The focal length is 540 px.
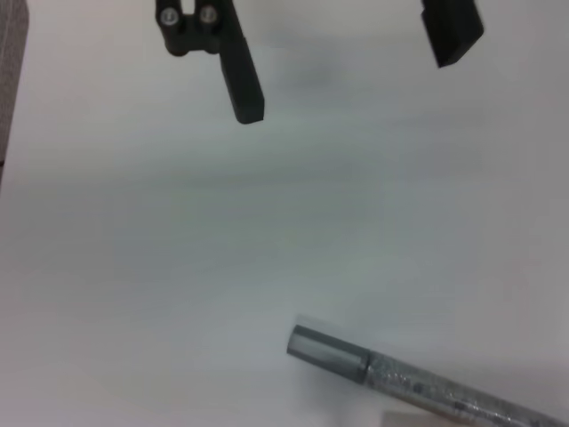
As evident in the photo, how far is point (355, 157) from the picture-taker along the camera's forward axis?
253 mm

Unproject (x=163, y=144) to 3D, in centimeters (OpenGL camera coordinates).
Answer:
(-6.2, 3.4, -26.5)

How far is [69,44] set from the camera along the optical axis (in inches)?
11.39

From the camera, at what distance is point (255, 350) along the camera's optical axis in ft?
0.748

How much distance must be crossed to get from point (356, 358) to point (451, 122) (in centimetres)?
11.9

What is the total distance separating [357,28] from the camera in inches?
10.90

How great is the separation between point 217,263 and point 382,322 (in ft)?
0.252

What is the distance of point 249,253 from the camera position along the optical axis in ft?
0.795

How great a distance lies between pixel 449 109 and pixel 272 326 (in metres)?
0.131

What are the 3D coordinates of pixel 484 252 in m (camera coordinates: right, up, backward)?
(0.084, -0.016, -0.233)

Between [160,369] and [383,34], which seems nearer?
[160,369]

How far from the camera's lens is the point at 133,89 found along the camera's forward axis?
27.7 cm

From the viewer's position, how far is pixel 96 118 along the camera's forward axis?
27.3cm

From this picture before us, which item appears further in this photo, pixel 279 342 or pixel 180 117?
pixel 180 117

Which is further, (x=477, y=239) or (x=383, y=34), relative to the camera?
(x=383, y=34)

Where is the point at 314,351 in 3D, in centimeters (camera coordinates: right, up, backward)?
(1.0, -5.5, -21.6)

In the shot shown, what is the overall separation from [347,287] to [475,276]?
0.054 m

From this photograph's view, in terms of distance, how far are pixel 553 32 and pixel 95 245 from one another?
24.2cm

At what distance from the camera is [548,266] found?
0.229 metres

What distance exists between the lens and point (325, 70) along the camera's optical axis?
0.270 m

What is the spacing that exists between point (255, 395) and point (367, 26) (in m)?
0.187
